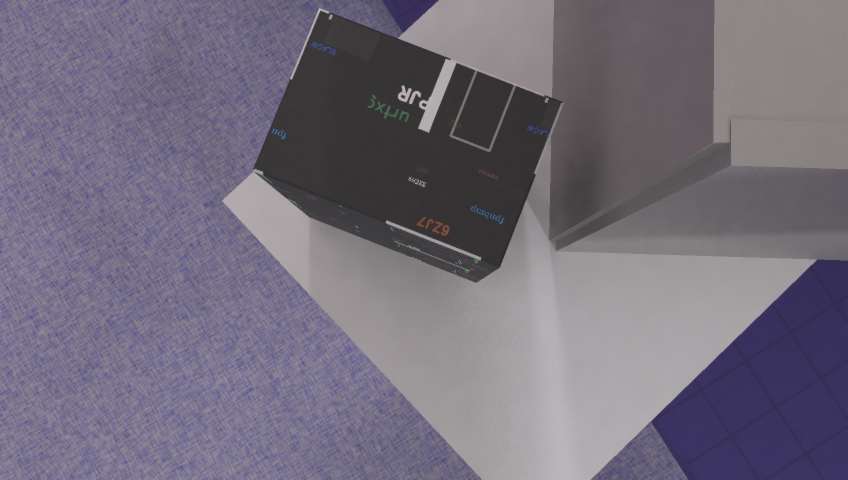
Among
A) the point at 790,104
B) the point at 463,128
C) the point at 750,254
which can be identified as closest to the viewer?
the point at 790,104

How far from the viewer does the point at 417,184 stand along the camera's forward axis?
310 mm

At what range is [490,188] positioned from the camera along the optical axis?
310 millimetres

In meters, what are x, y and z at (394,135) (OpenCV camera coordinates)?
(-0.010, -0.035, 0.311)

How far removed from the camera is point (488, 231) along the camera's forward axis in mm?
308

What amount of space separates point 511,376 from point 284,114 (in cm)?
20.0

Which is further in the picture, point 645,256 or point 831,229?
point 645,256

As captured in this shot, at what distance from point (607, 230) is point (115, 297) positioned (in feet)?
3.209

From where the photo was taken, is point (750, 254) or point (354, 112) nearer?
point (354, 112)

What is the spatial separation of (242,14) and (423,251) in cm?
93.5

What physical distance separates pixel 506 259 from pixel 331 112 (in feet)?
0.565

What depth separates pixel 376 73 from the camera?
1.026 ft

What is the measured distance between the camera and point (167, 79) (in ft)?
4.018

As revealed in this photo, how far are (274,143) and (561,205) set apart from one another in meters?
0.157

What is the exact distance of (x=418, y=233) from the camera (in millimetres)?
309

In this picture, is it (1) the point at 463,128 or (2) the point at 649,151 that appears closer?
(2) the point at 649,151

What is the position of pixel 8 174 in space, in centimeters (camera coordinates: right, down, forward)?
(-53.9, -8.5, 121.5)

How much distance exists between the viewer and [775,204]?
0.837ft

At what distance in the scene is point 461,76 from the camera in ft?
1.025

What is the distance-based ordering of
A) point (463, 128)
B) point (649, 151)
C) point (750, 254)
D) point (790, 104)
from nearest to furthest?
point (790, 104) < point (649, 151) < point (463, 128) < point (750, 254)

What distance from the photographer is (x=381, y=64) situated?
0.313 meters

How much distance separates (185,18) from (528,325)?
3.011 feet

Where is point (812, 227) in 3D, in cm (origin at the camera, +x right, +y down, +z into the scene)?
(12.9, -0.4, 31.1)
